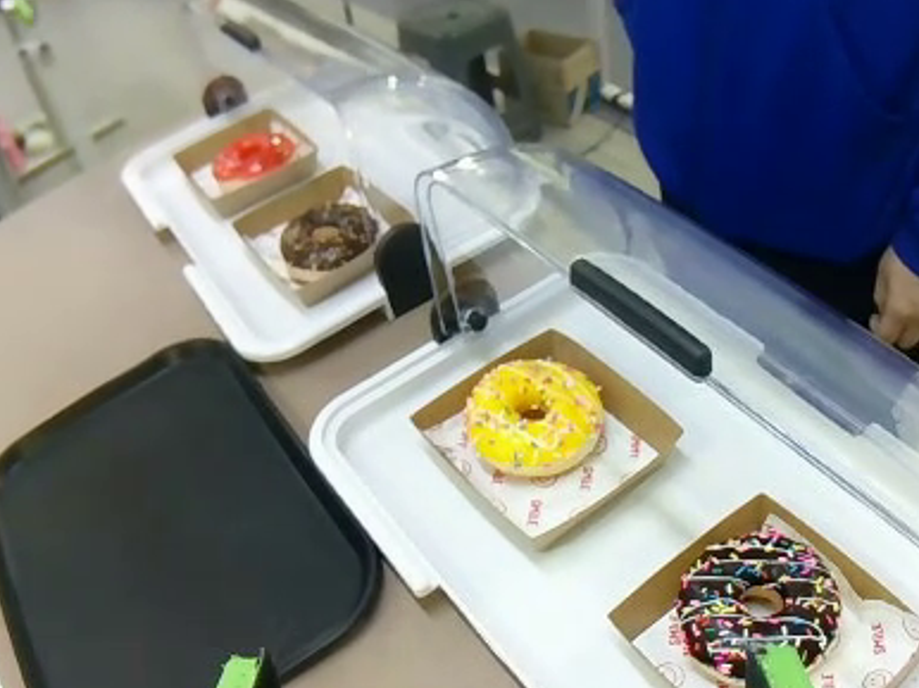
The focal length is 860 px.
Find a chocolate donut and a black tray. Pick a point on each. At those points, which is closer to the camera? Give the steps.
Chocolate donut: at (320, 239), depth ≈ 75.2 cm
Black tray: at (167, 534), depth ≈ 58.3 cm
Comparison: 58.3 < 75.2
Answer: black tray
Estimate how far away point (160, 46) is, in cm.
267.6
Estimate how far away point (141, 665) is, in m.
0.512
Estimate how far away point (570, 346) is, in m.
0.630
